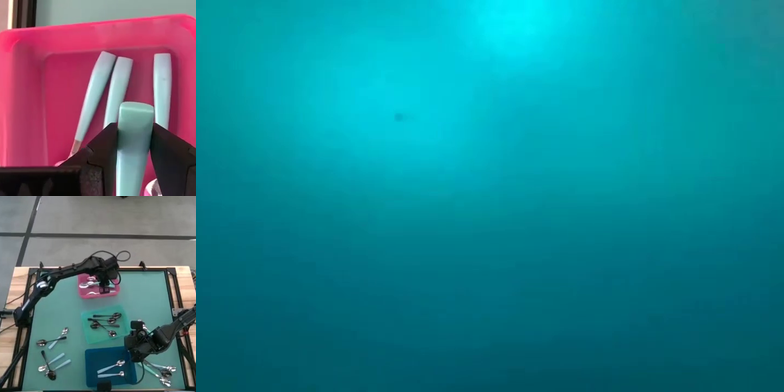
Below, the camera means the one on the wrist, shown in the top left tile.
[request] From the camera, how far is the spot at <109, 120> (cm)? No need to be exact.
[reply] 19 cm
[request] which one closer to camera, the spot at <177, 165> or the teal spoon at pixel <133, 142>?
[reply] the spot at <177, 165>
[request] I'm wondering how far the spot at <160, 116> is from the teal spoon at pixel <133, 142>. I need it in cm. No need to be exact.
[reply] 9 cm
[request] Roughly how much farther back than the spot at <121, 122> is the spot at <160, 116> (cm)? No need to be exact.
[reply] 8 cm
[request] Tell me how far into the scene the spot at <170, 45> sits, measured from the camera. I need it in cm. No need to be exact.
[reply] 18 cm
